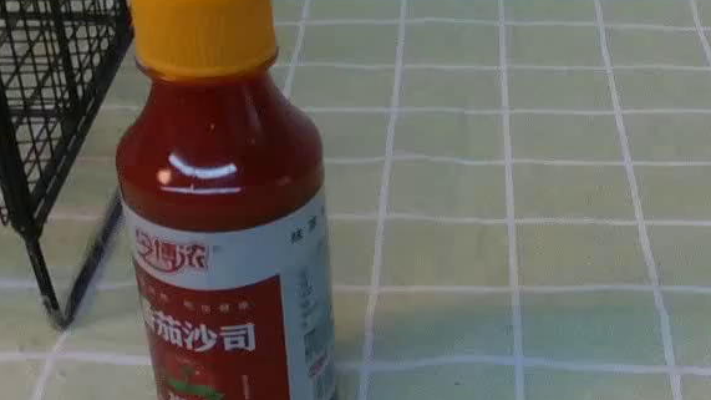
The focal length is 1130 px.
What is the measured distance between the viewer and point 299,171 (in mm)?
281

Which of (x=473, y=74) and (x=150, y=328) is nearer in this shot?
(x=150, y=328)

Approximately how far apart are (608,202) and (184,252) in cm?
20.0

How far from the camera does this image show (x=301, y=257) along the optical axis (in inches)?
11.48

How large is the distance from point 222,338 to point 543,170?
7.56 inches

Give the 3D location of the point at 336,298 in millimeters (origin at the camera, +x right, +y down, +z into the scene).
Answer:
(-6, 34, 389)

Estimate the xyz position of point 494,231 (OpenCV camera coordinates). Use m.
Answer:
(0.051, 0.012, 0.414)

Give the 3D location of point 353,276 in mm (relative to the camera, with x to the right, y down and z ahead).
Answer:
(-1, 27, 399)

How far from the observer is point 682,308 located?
37.3 cm

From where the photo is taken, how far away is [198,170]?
272 millimetres

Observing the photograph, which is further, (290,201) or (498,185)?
(498,185)

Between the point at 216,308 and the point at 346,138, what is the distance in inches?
7.63

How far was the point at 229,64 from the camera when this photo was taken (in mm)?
266

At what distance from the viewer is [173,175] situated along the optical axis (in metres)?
0.273

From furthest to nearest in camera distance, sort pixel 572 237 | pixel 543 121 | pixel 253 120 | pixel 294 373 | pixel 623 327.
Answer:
pixel 543 121
pixel 572 237
pixel 623 327
pixel 294 373
pixel 253 120

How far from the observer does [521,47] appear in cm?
52.7

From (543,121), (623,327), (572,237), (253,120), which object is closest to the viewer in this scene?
(253,120)

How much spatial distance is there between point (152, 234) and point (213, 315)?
1.02 inches

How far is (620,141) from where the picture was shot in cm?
45.8

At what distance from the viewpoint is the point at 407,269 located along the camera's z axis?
0.399 meters

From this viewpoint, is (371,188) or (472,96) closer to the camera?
(371,188)

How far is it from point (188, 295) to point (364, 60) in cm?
25.8

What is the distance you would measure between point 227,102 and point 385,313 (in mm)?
131
